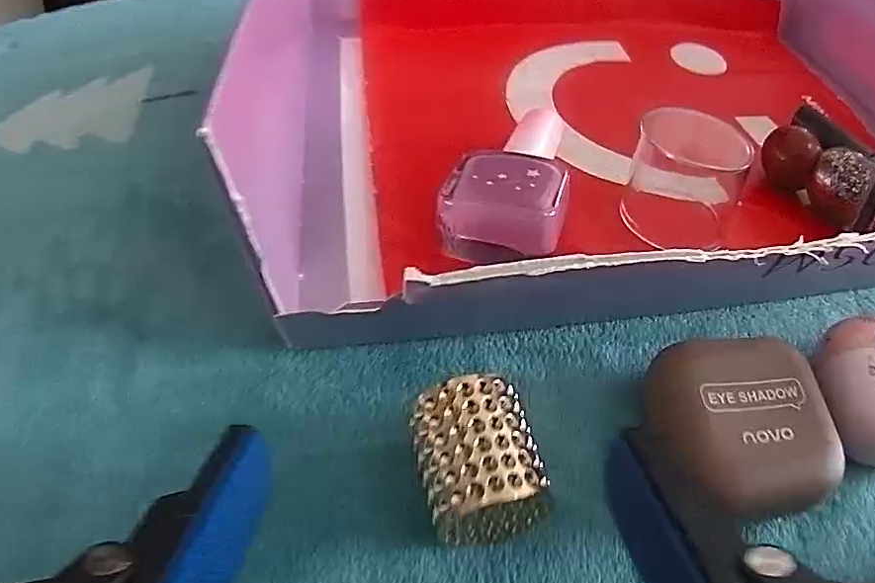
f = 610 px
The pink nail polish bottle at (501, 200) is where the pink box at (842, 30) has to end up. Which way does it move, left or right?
left
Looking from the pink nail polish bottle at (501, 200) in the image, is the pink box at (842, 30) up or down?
up
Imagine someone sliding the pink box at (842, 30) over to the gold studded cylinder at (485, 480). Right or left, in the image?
left
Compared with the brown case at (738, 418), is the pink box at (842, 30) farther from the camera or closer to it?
farther
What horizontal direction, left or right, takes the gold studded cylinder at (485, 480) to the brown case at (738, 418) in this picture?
right
